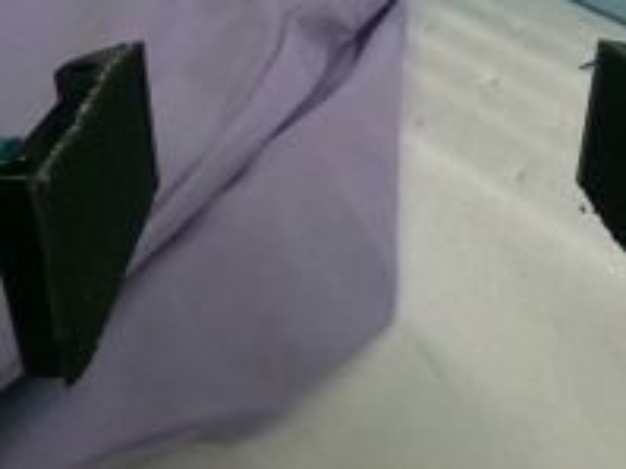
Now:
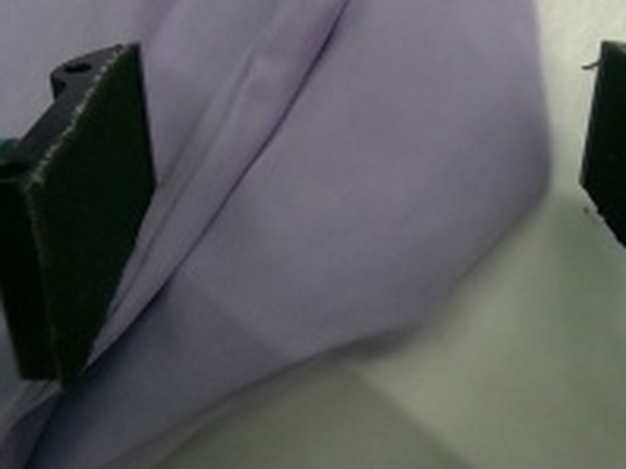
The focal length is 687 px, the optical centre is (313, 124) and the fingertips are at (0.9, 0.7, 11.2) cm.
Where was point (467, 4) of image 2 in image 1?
[347, 174]
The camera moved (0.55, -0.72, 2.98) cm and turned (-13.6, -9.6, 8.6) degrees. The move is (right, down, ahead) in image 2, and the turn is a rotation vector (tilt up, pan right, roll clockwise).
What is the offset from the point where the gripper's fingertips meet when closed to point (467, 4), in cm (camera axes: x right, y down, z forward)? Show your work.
Same point in image 1: (347, 174)
Lens distortion: small, but the point shifts too little to triangulate reliably
Depth ≈ 11.0 cm
Right of the camera = (x - centre x) · depth / focal length = (467 - 313) · 11.0 / 687 = 2.5 cm
Down from the camera = (y - centre y) · depth / focal length = (4 - 124) · 11.0 / 687 = -1.9 cm
Offset = (right, down, depth) - fingertips = (2.5, -1.9, 11.0) - (0.9, 0.7, 11.2) = (1.6, -2.6, -0.2) cm
Would the fingertips close on that exact spot? no
